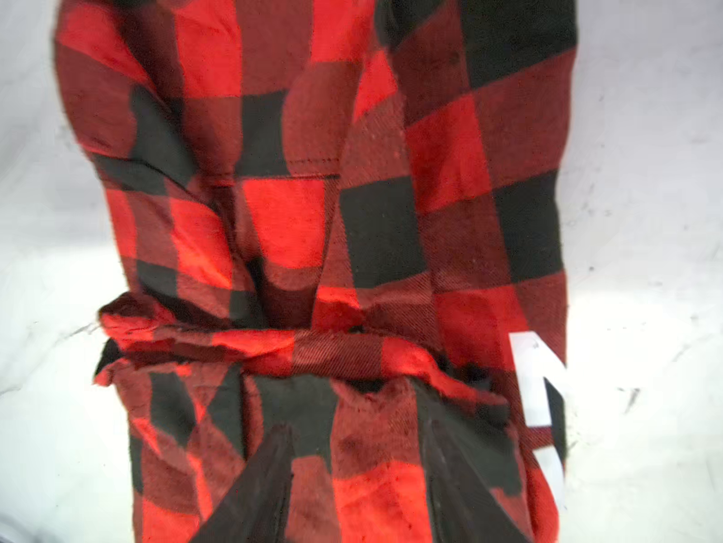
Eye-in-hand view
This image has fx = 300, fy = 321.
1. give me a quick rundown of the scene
A piece of red and black plaid fabric lies rumpled and folded on a whitish surface with a few dark marks. Some white angular pieces show near its right edge. Two dark gripper fingers reach in from the bottom.
2. Which is nearer to us in this shot, pixel 14,57 or pixel 706,523? Tell me briefly.
Pixel 706,523, I think.
3. i need the depth for the spot at 535,386
Tell me briefly.
I'd estimate 12.8cm.
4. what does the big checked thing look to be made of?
Woven cloth, maybe cotton or flannel
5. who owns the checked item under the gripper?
Can't tell who owns it from a photo.
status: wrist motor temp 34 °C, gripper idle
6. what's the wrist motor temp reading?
34 °C
